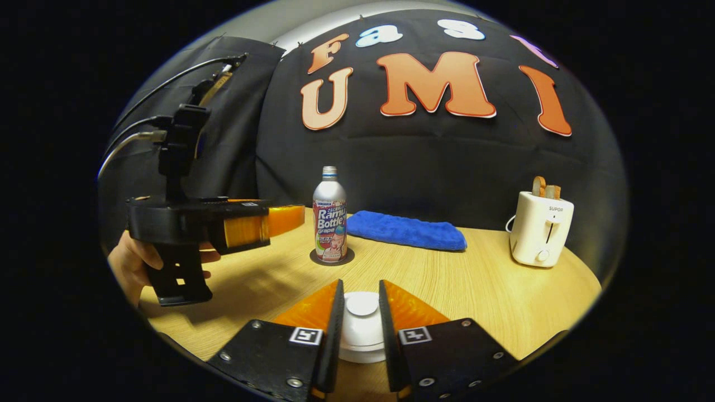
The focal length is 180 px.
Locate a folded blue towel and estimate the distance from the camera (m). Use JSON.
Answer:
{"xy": [405, 230], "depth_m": 0.471}

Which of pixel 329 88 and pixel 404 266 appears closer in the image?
pixel 404 266

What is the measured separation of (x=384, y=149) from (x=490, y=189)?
0.364m

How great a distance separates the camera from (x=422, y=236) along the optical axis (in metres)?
0.428

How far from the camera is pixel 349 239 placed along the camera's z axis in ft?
1.531

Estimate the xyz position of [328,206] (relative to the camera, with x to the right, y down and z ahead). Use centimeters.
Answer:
(-5.4, 0.2, 31.5)

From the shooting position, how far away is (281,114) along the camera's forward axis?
2.330ft

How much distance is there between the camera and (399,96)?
466 millimetres

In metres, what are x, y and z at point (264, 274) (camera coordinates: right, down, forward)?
(-0.180, 0.149, 0.282)

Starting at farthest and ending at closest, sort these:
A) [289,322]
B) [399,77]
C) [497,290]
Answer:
[399,77]
[497,290]
[289,322]

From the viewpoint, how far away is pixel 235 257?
333 mm

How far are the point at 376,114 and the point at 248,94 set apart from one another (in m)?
0.725

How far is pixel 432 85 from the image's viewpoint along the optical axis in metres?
0.395

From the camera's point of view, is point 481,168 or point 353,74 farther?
point 353,74

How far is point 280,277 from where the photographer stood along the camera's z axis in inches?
11.05

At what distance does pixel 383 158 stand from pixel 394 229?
0.259 m

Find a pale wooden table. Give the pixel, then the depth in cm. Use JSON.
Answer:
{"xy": [491, 290], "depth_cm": 20.8}

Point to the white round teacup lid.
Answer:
[362,313]

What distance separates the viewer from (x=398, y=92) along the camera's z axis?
46.2 cm

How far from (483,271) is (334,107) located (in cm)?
74.1
